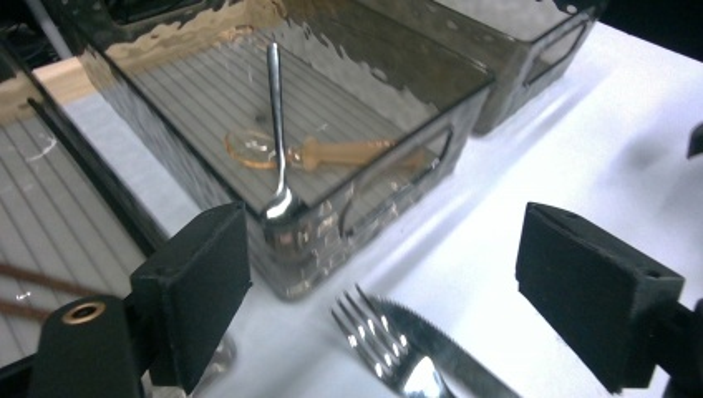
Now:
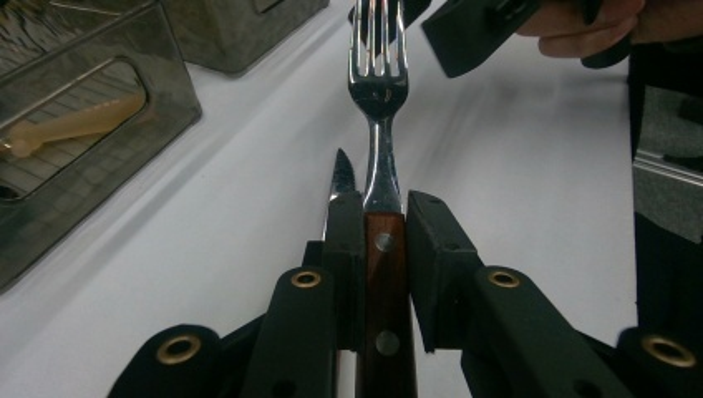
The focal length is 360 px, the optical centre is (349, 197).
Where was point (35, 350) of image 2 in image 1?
[329, 370]
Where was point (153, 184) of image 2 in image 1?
[413, 232]
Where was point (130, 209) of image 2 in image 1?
[395, 252]
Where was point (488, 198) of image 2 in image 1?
out of view
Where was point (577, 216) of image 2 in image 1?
out of view
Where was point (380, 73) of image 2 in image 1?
out of view
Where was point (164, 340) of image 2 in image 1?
on the gripper
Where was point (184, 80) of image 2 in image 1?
[464, 142]
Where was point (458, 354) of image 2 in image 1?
out of view
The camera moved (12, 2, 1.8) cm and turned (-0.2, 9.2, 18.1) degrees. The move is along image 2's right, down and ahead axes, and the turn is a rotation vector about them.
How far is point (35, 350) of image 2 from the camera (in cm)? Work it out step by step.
Same point in image 1: (329, 370)
Lens distortion: small
Corrected for the turn = (329, 370) rotated by (0.2, -9.2, -18.1) degrees = (327, 377)
Disparity in x = 327 - 35 = 292 px
Pixels from centre = 327 - 349 = -22 px
Depth = (focal length × move right - pixels from centre × move ahead) / disparity = (360 × 12 - (-22) × 1.8) / 292 = (4320 - (-39.6)) / 292 = 4359.6 / 292 = 14.9 cm
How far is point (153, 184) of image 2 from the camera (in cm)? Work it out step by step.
Same point in image 1: (413, 232)
Lens distortion: small
Corrected for the turn = (413, 232) rotated by (0.2, -9.2, -18.1) degrees = (363, 218)
Disparity in x = 363 - 153 = 210 px
Pixels from centre = 363 - 349 = 14 px
Depth = (focal length × move right - pixels from centre × move ahead) / disparity = (360 × 12 - 14 × 1.8) / 210 = (4320 - 25.2) / 210 = 4294.8 / 210 = 20.5 cm
